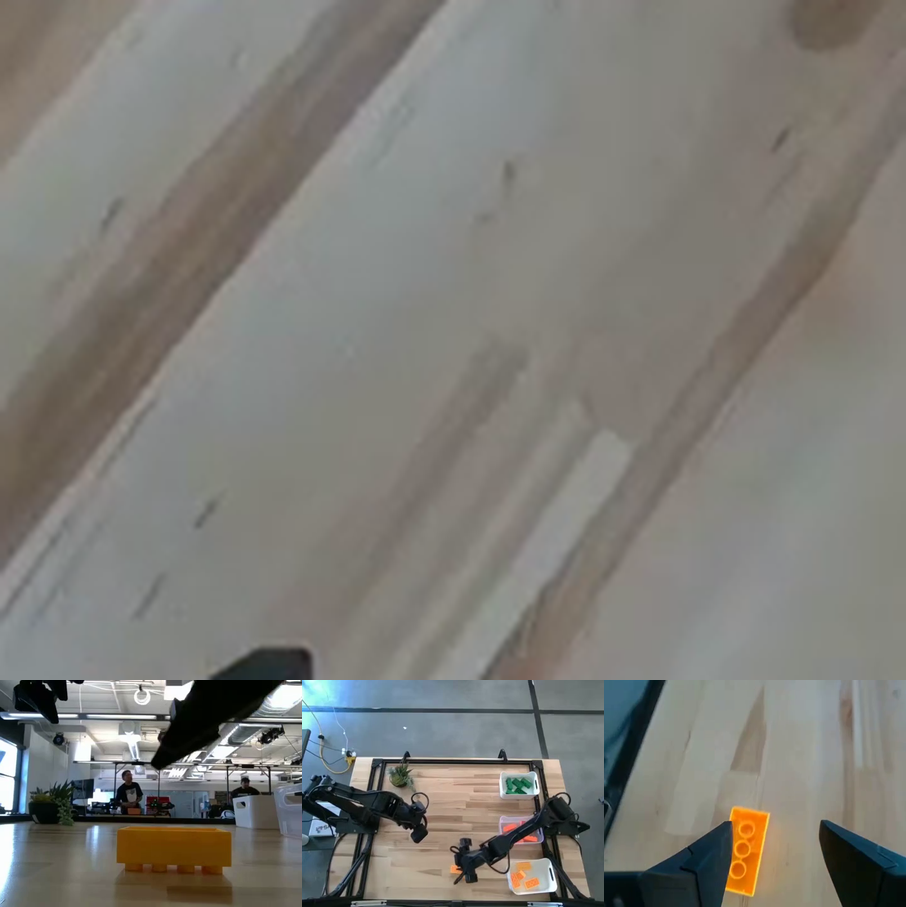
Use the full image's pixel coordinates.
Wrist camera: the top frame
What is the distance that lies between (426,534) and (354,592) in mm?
18

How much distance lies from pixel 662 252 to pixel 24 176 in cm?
12.7

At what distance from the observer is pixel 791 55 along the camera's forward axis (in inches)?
12.39

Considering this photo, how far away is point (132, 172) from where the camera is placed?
0.903 ft

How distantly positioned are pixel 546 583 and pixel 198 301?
0.090 m

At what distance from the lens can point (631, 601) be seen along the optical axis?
29.9 centimetres

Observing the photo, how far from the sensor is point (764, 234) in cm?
31.1

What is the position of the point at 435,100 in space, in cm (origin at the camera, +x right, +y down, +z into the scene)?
(-0.3, -4.6, 29.2)

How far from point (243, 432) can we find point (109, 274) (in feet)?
0.125

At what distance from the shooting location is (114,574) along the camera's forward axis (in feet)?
0.888

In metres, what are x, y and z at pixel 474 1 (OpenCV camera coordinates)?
(0.005, -0.066, 0.295)

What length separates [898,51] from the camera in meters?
0.322

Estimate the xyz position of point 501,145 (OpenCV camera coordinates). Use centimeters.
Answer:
(1.0, -3.8, 29.5)

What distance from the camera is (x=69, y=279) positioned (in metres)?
0.271

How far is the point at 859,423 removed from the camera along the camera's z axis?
0.316 metres

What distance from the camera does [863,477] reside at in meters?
0.315

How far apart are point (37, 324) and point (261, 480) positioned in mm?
50

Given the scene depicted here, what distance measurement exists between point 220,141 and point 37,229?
38 millimetres
